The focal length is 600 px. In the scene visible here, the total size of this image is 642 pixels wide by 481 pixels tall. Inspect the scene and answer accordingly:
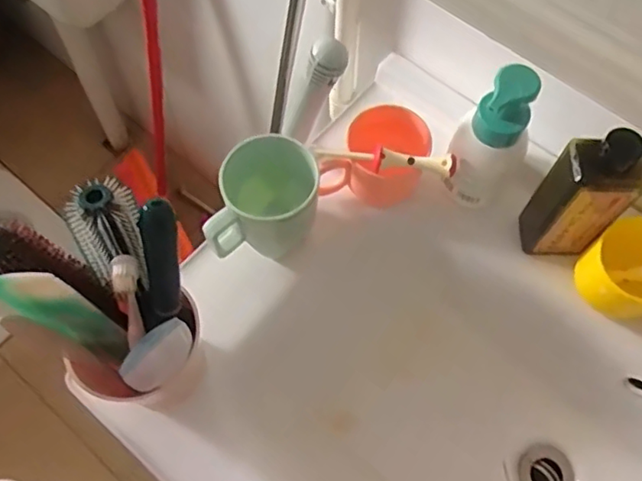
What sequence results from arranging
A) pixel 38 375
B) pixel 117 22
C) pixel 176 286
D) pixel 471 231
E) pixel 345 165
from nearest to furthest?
pixel 176 286, pixel 345 165, pixel 471 231, pixel 117 22, pixel 38 375

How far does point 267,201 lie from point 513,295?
28.8 centimetres

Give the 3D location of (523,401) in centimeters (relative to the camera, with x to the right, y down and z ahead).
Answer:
(22.8, 18.0, 66.4)

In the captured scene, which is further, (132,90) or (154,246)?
(132,90)

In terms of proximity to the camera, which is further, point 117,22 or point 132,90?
point 132,90

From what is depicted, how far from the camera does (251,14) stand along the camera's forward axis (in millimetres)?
1001

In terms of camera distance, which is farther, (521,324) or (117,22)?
(117,22)

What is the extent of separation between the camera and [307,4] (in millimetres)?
683

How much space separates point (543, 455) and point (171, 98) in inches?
35.22

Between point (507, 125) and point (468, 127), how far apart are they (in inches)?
1.52

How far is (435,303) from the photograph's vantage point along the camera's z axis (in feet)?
2.167

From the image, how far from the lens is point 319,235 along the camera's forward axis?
58.0 centimetres

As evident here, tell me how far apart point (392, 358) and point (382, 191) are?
19.7 centimetres

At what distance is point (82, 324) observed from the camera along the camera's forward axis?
425 millimetres

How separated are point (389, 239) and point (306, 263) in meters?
0.097

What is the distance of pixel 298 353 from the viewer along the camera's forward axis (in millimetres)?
622

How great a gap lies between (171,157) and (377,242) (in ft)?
2.732

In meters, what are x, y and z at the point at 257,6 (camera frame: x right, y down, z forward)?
(-0.105, -0.393, 0.993)

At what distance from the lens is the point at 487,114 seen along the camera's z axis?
1.634 ft

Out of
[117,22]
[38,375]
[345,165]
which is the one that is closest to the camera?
[345,165]

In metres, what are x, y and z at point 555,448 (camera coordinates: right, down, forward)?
(0.256, 0.227, 0.647)

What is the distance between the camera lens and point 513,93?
0.456m

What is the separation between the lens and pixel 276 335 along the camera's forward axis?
60.2cm
